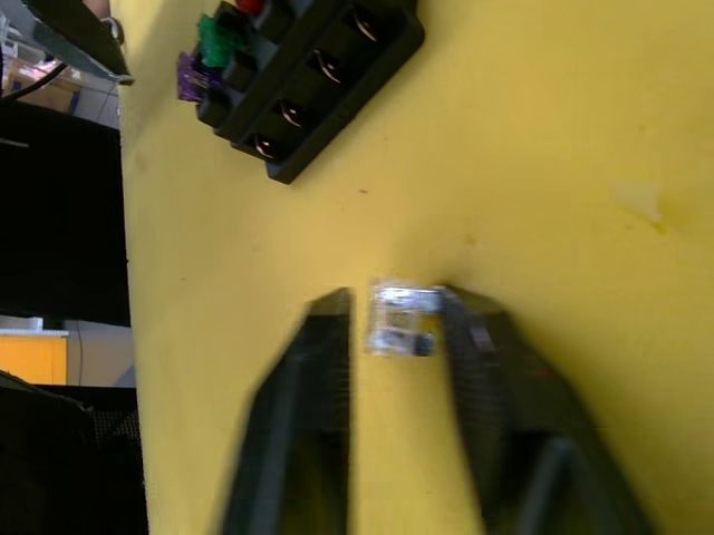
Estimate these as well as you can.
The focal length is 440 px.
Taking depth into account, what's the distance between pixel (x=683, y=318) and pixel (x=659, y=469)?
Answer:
It comes to 2.4 cm.
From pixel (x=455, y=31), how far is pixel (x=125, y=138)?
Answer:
27.6 cm or so.
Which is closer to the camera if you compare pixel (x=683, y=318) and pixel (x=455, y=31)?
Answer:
Should be pixel (x=683, y=318).
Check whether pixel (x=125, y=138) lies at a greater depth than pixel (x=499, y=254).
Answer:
yes
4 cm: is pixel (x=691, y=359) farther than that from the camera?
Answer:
yes
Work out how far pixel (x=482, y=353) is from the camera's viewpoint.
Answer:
Close to 7.3 cm.
